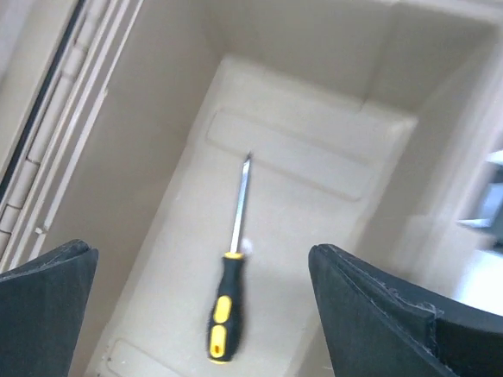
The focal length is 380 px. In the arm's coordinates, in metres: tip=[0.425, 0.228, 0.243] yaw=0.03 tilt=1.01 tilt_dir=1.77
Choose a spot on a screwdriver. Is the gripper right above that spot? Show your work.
Screwdriver: at (228, 290)
Going straight down, the gripper lands at: (264, 247)
Offset right in the image ≈ -0.033 m
Offset up in the image ≈ -0.040 m
Image right, in the arm's axes = (cos(yaw), sin(yaw)) = (cos(0.03), sin(0.03)) = (1.000, 0.030)
Image up, in the arm's axes = (-sin(yaw), cos(yaw)) = (-0.030, 1.000)
Move = offset right × image right + offset up × image up = -0.033 × (1.000, 0.030) + (-0.040) × (-0.030, 1.000) = (-0.032, -0.041) m
New position = tip + move = (0.425, 0.228) + (-0.032, -0.041) = (0.393, 0.187) m
Distance to move = √((-0.032)² + (-0.041)²) = 0.052 m
Lined up (within 0.02 m)? 0.052 ≥ 0.02, so no
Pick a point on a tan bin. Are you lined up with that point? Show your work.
Tan bin: at (315, 117)
Going straight down, the gripper lands at: (264, 247)
Offset right in the image ≈ 0.052 m
Offset up in the image ≈ 0.125 m
Image right, in the arm's axes = (cos(yaw), sin(yaw)) = (cos(0.03), sin(0.03)) = (1.000, 0.030)
Image up, in the arm's axes = (-sin(yaw), cos(yaw)) = (-0.030, 1.000)
Move = offset right × image right + offset up × image up = 0.052 × (1.000, 0.030) + 0.125 × (-0.030, 1.000) = (0.048, 0.127) m
New position = tip + move = (0.425, 0.228) + (0.048, 0.127) = (0.473, 0.355) m
Distance to move = √(0.048² + 0.127²) = 0.136 m
Lined up (within 0.02 m)? 0.136 ≥ 0.02, so no
